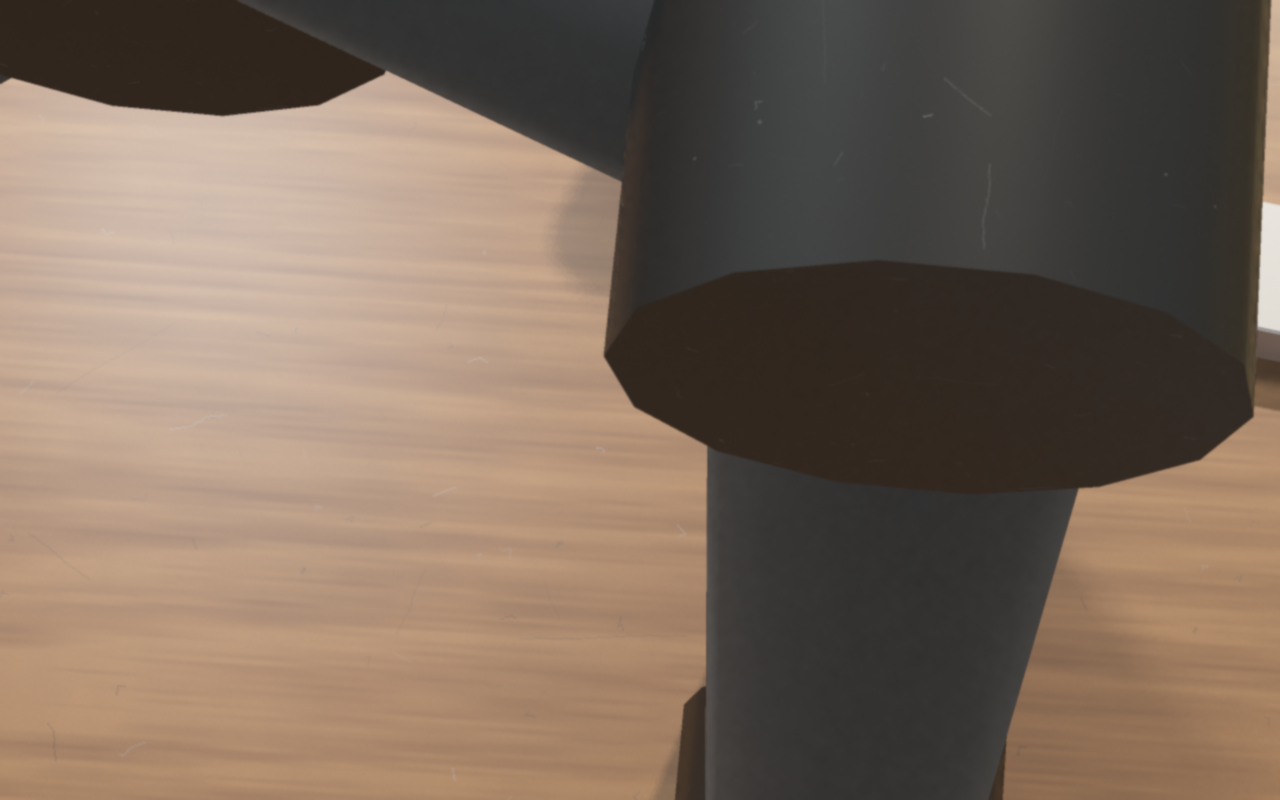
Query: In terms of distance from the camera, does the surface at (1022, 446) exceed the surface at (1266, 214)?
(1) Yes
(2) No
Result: 2
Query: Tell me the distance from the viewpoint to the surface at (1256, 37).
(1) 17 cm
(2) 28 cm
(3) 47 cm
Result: 3
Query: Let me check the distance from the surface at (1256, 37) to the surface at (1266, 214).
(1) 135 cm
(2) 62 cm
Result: 2
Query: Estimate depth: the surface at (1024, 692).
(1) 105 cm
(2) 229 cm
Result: 1
